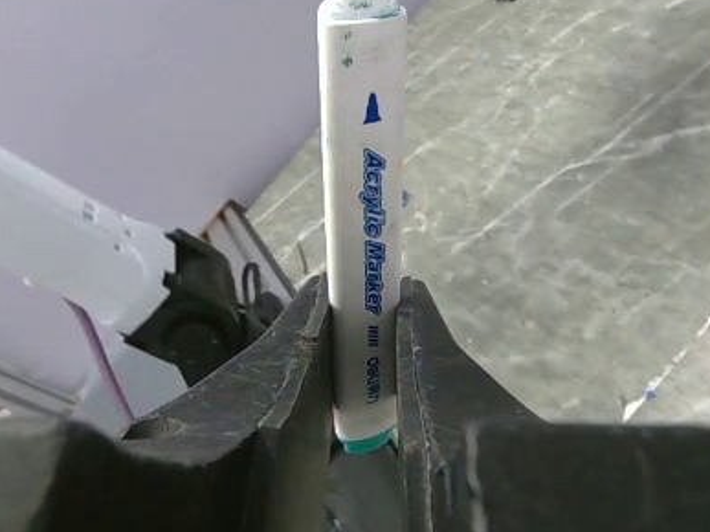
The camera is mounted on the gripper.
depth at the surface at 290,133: 82 centimeters.
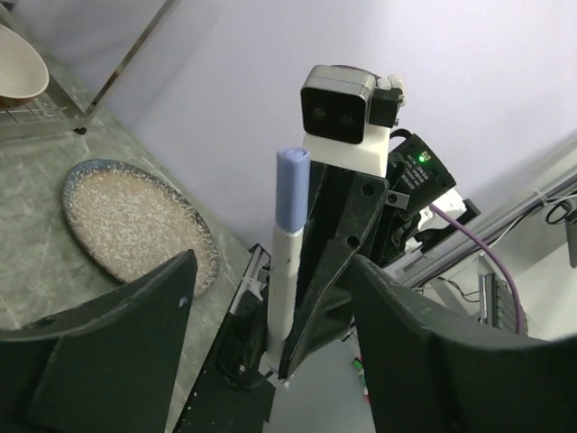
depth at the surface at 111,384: 8 centimeters.
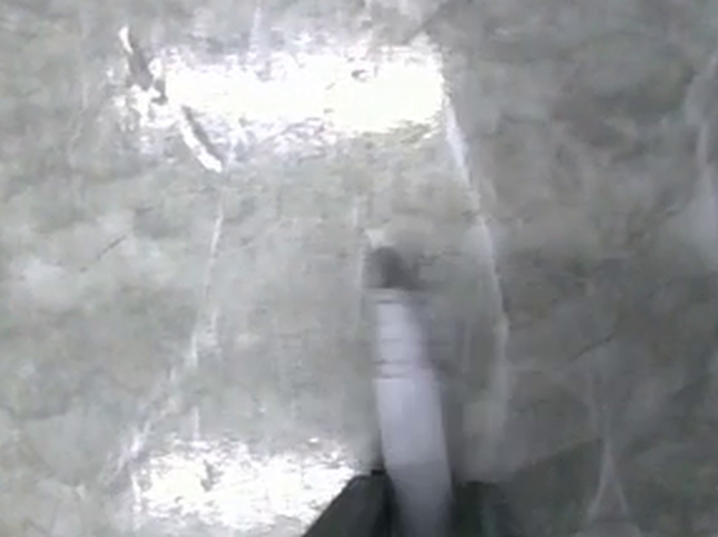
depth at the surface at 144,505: 16 centimeters.
